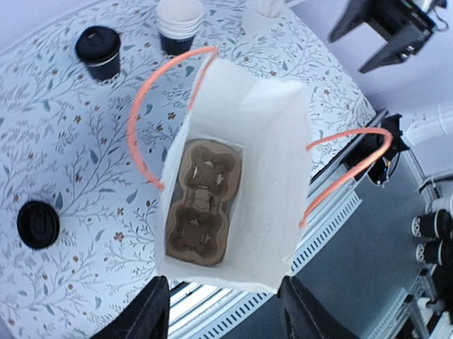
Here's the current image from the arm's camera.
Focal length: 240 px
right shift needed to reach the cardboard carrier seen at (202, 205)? No.
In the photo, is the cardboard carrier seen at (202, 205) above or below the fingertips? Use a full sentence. In the photo, the cardboard carrier seen at (202, 205) is above the fingertips.
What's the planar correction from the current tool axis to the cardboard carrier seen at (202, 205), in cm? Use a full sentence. The in-plane displacement from the gripper axis to the cardboard carrier seen at (202, 205) amounts to 3.9 cm to the left and 14.3 cm down.
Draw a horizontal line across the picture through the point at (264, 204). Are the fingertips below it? Yes.
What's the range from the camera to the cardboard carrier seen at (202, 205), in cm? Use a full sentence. The cardboard carrier seen at (202, 205) lies at roughly 39.8 cm from the camera.
